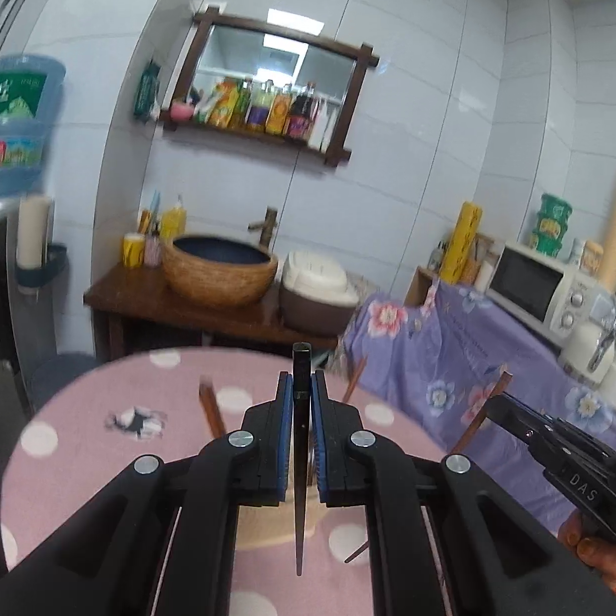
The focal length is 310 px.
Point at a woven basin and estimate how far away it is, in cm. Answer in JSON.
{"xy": [216, 272], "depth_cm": 81.6}
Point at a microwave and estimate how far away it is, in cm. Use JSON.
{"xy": [546, 292], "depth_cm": 77.6}
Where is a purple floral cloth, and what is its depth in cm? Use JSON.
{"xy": [438, 358], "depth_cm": 105.5}
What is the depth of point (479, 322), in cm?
96.5
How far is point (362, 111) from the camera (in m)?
1.073
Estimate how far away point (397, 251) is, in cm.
135.9
